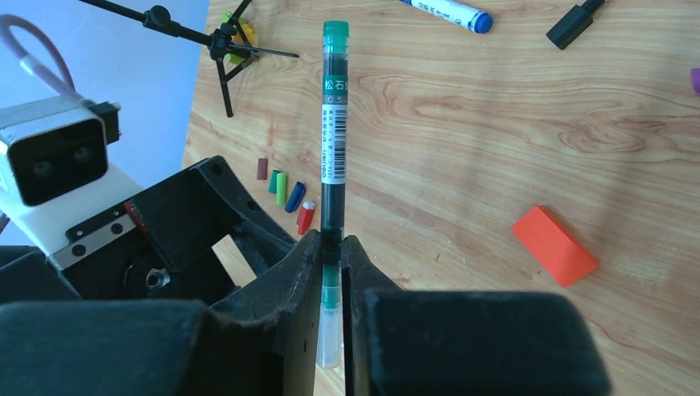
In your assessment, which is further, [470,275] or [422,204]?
[422,204]

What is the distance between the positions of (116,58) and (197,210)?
63.4 centimetres

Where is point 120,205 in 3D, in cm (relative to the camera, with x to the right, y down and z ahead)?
(-12.3, 0.5, 19.2)

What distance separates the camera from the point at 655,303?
0.198m

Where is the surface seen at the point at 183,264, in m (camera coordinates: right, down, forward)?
(-0.093, 0.039, 0.201)

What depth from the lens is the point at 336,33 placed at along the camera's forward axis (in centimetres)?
12.4

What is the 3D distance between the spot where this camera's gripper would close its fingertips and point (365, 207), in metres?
0.215

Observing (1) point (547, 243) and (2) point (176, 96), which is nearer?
(1) point (547, 243)

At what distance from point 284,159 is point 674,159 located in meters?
0.383

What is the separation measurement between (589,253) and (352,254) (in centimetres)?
18.0

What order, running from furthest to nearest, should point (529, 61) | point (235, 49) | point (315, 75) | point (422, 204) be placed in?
point (235, 49), point (315, 75), point (422, 204), point (529, 61)

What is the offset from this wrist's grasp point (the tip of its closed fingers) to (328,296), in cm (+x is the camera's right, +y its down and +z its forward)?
(-0.1, 2.2, -0.9)

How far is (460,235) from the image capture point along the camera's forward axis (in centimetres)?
28.6

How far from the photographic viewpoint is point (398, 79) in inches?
13.34

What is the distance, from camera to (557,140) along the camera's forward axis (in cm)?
23.8

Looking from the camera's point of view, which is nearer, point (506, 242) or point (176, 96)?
point (506, 242)

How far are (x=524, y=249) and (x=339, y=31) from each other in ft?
0.670

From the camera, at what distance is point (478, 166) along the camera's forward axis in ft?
0.911

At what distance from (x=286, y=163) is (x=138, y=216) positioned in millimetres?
283

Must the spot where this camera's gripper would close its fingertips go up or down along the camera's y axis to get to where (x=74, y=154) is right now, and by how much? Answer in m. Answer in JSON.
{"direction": "up", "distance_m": 0.038}

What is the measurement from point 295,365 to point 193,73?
32.27 inches

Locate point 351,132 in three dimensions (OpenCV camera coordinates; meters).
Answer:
(0.005, -0.068, 0.382)

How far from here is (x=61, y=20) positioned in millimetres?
604

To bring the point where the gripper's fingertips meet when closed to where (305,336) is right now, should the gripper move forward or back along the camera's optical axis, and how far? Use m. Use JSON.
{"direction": "back", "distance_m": 0.054}

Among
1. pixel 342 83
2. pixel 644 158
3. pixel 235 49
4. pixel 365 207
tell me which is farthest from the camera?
pixel 235 49

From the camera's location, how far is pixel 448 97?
0.299 metres

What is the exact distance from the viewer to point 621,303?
0.686 ft
